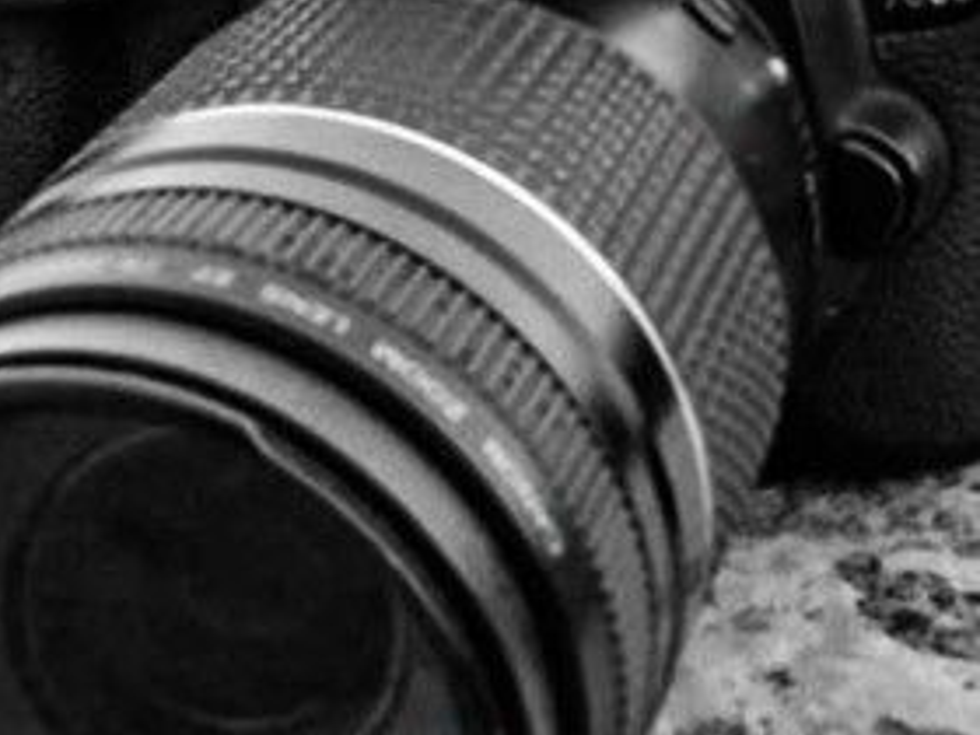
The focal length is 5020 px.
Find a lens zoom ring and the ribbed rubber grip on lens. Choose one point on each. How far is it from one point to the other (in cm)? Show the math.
Lens zoom ring: pixel (551, 155), depth ~ 51.4 cm
Ribbed rubber grip on lens: pixel (425, 295), depth ~ 48.3 cm
Gap across the image ~ 1.9 cm
Depth gap = 51.4 - 48.3 = 3.1 cm
Total distance = sqrt(gap across the image**2 + depth gap**2) = sqrt(1.9**2 + 3.1**2) = 3.6 cm
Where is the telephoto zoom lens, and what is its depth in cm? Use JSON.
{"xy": [295, 523], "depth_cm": 50.6}
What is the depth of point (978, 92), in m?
0.588
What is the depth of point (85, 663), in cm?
51.3
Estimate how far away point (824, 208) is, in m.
0.578
